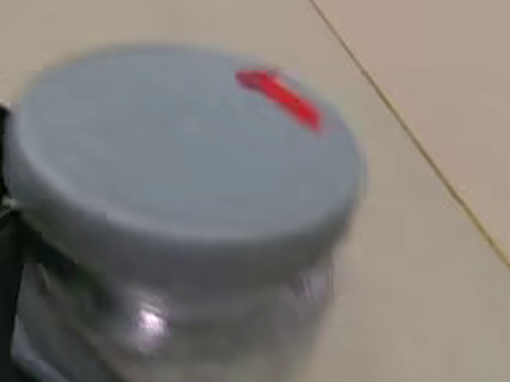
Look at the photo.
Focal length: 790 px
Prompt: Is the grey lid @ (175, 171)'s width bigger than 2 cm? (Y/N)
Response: Y

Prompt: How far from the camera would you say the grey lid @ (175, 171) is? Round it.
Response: 0.10 m

